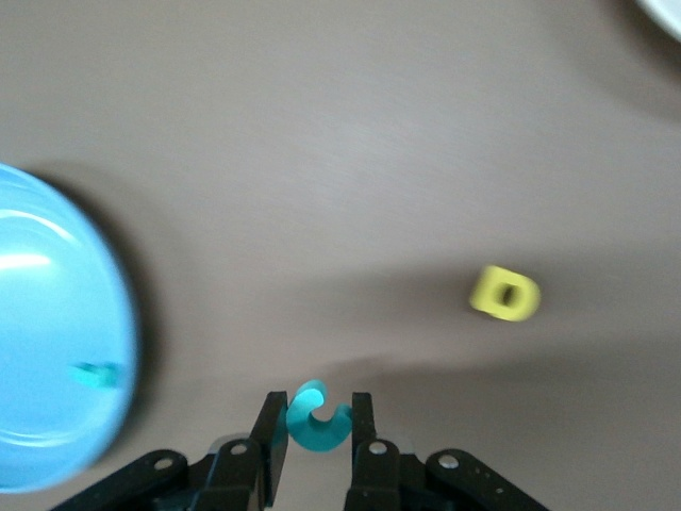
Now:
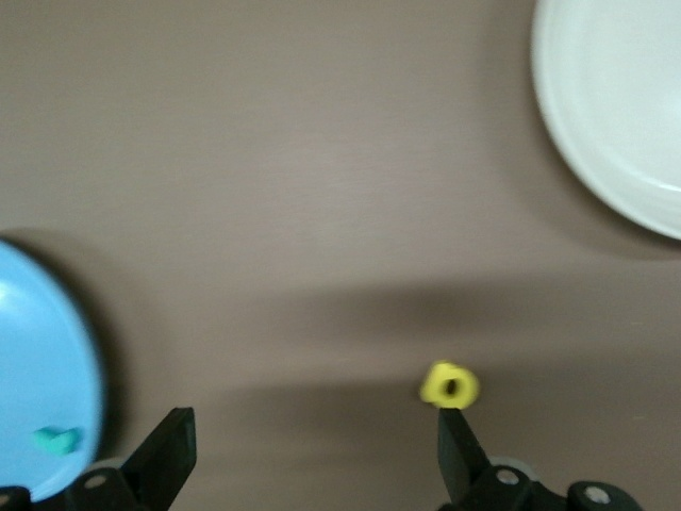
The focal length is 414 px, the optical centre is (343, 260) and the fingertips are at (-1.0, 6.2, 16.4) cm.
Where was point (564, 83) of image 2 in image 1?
out of view
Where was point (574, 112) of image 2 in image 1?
out of view
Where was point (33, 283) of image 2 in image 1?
[65, 217]
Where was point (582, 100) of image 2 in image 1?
out of view
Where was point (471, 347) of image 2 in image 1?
[530, 249]
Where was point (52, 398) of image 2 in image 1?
[87, 332]
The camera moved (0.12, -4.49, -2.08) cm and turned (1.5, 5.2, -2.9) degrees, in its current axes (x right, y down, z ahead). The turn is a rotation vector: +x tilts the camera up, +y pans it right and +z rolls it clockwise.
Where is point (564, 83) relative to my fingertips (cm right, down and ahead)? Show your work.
In image 1: out of view, so can't triangulate
Depth by eye ≈ 20.9 cm
Right of the camera ≈ 11.3 cm
Down from the camera ≈ -9.0 cm
From the fingertips = (right, down, depth) - fingertips = (11.3, -9.0, 20.9) - (-1.0, 6.2, 16.4) = (12.3, -15.2, 4.5) cm
Would closing now pinch that exact spot? no
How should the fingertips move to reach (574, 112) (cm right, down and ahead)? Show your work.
In image 1: out of view, so can't triangulate
Depth by eye ≈ 21.0 cm
Right of the camera = (x - centre x) × depth / focal length = (574 - 343) × 21.0 / 414 = 11.7 cm
Down from the camera = (y - centre y) × depth / focal length = (112 - 260) × 21.0 / 414 = -7.5 cm
From the fingertips = (right, down, depth) - fingertips = (11.7, -7.5, 21.0) - (-1.0, 6.2, 16.4) = (12.7, -13.7, 4.6) cm
Would closing now pinch that exact spot? no
